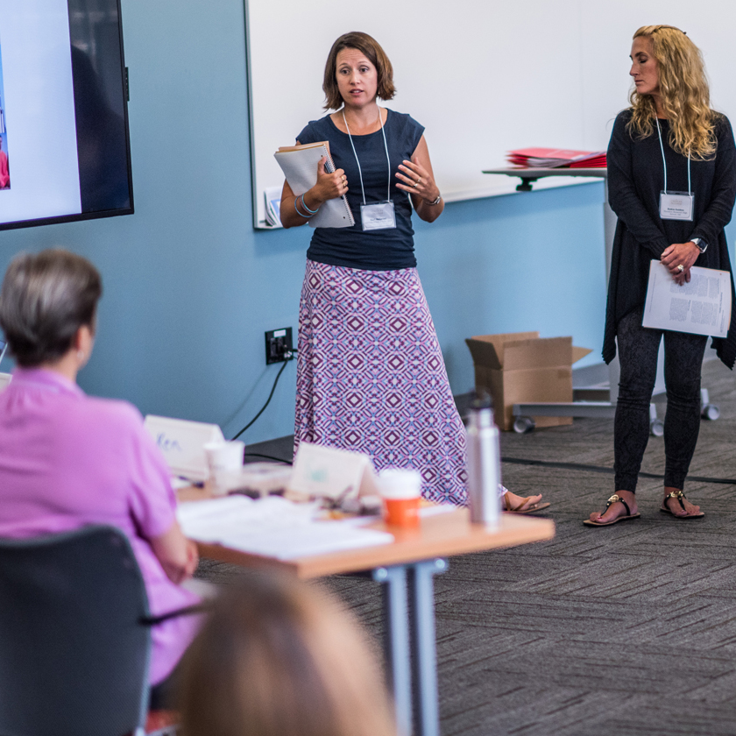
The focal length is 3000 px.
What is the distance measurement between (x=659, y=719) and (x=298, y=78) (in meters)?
6.08

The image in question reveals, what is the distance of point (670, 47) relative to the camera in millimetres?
9903

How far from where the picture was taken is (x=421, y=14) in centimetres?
1359

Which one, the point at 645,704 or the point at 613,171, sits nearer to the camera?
the point at 645,704

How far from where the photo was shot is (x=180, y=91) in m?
12.0

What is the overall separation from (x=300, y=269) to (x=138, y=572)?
8.43m

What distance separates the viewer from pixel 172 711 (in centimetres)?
509

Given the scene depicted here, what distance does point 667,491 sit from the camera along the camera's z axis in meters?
10.7

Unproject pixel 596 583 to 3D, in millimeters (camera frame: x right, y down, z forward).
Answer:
(702, 664, 9229)

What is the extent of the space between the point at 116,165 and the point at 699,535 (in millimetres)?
2360

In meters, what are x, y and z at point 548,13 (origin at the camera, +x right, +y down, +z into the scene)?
(0.88, -1.73, 14.67)

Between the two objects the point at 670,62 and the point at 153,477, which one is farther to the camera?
the point at 670,62

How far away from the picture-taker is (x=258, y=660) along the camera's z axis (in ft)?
7.39

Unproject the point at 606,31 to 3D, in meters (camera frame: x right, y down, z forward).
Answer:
(1.21, -1.70, 15.21)

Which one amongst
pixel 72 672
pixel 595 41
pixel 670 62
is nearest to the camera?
pixel 72 672

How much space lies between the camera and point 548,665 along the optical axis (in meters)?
7.85

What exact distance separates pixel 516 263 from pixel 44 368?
396 inches

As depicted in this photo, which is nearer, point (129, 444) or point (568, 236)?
point (129, 444)

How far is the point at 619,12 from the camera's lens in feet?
50.3

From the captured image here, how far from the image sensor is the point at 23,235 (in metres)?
11.1

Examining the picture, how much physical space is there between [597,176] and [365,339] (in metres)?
3.78

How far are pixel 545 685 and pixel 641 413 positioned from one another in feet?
9.83

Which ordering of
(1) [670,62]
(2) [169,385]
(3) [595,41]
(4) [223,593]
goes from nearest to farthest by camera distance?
(4) [223,593]
(1) [670,62]
(2) [169,385]
(3) [595,41]
